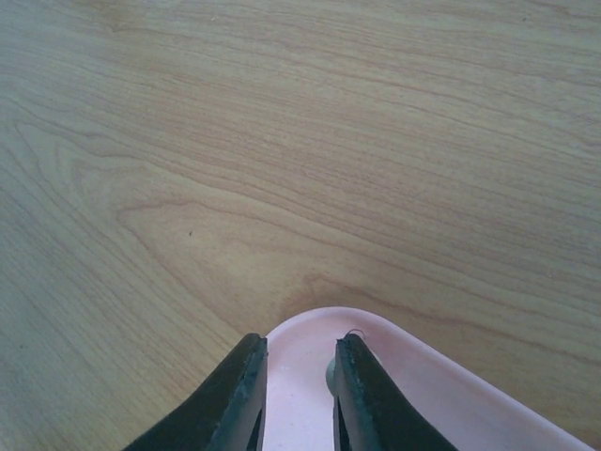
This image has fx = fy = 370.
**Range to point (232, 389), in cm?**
6.1 centimetres.

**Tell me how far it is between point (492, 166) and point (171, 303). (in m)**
approx 0.143 metres

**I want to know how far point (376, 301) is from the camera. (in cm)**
It's 13.4 centimetres away.

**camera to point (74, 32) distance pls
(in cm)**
I'd say 27.8 centimetres.

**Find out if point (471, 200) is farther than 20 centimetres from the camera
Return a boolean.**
False

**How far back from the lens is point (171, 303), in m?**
Point (171, 303) sits about 0.160 metres away.

